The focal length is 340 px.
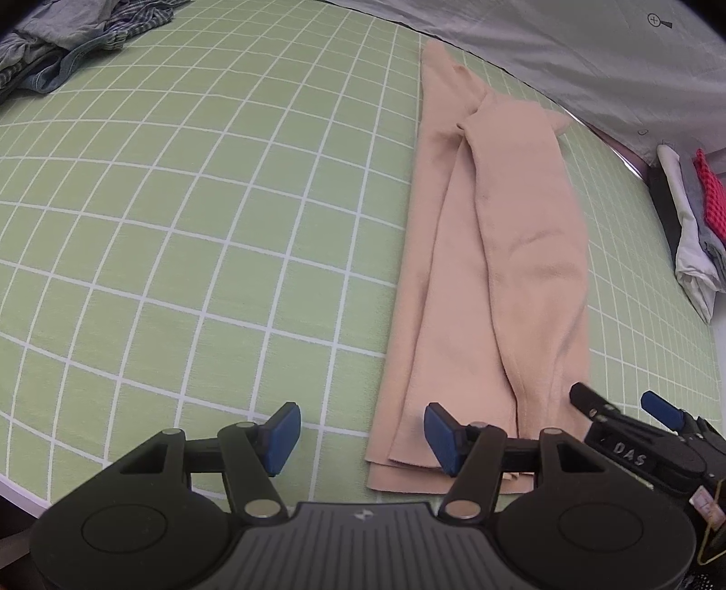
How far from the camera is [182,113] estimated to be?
0.203 m

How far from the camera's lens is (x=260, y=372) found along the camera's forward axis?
175 millimetres

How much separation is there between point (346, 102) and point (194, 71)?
0.153m

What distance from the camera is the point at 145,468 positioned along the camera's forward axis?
0.074 metres

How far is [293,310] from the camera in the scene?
0.191 meters

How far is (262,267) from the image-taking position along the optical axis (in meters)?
0.192

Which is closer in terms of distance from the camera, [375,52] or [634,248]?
[375,52]

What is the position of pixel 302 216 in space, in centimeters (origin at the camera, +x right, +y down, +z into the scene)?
(-3.9, -7.6, 21.0)

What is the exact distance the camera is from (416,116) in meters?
0.282

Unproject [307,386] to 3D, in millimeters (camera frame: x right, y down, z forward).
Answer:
(-29, 29, 181)

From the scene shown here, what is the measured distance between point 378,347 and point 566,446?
0.432ft

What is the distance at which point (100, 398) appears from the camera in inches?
5.57

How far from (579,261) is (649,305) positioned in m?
0.253

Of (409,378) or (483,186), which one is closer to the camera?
(409,378)

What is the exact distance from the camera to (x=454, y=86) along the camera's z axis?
0.302 metres

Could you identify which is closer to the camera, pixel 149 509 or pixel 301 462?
pixel 149 509

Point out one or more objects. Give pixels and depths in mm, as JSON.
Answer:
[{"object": "folded beige garment", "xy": [495, 291], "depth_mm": 230}]

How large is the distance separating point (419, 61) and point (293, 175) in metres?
0.293
